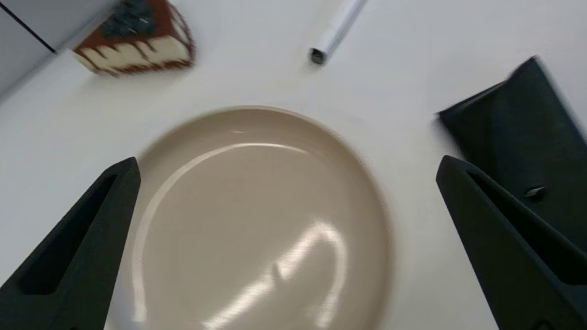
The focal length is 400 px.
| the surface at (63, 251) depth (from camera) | 8cm. |
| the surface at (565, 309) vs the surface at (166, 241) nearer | The surface at (565, 309). |
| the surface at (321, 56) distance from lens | 34cm. |
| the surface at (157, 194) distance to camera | 30cm. |
